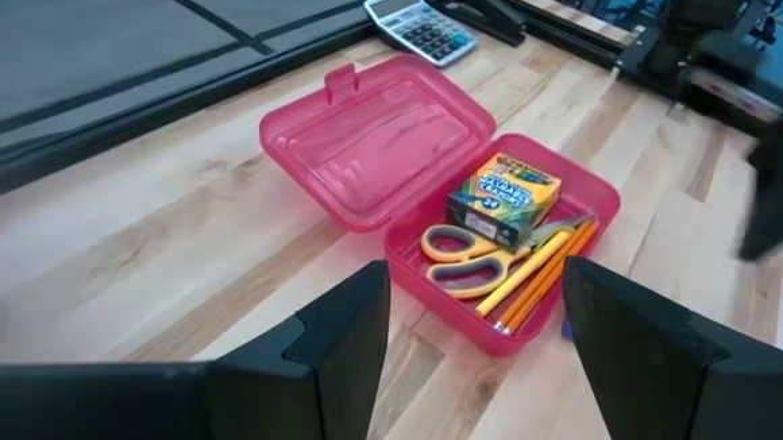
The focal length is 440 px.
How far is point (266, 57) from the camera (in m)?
0.533
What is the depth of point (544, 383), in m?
0.321
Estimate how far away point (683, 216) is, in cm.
48.0
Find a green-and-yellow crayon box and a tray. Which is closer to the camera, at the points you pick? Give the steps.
Green-and-yellow crayon box: pixel (504, 200), depth ≈ 38.9 cm
Tray: pixel (454, 305), depth ≈ 32.2 cm
Depths: 32.2 < 38.9
Closer: tray
